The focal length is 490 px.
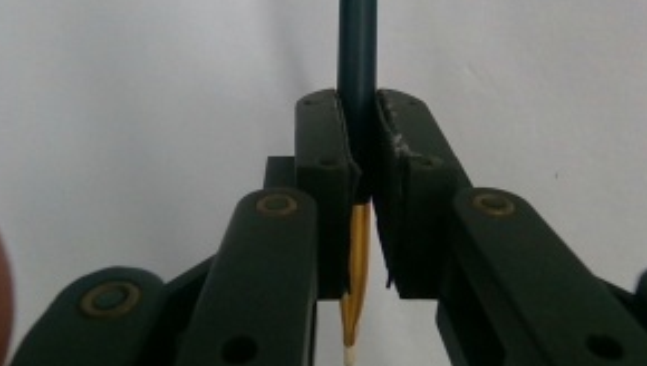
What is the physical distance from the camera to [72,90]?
13.6 centimetres

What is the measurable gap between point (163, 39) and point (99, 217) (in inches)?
2.16

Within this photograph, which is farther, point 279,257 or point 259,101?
point 259,101

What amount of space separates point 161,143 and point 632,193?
0.146m

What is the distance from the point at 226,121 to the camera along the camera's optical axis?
0.460 ft

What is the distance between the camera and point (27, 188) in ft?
0.456

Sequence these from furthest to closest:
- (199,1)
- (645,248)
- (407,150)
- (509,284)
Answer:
1. (645,248)
2. (199,1)
3. (407,150)
4. (509,284)

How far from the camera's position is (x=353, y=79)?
0.091 metres

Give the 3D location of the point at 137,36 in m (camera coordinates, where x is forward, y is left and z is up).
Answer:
(0.135, 0.053, 0.041)

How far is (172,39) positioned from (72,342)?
0.101 m

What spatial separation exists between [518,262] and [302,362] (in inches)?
1.19

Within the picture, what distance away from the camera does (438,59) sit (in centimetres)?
14.1

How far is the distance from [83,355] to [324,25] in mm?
109

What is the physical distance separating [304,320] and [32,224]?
120 mm

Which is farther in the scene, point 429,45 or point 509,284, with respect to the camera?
point 429,45

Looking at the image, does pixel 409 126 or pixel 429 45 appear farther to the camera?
pixel 429 45

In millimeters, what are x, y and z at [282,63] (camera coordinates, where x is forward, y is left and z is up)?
(138, 12, 35)

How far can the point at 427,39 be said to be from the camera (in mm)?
140

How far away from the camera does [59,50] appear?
0.134 metres

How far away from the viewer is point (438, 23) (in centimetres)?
14.0

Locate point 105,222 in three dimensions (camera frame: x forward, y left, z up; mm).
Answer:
(142, 63, -11)

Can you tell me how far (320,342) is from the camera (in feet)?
0.501

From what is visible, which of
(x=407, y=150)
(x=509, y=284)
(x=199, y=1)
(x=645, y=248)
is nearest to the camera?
(x=509, y=284)
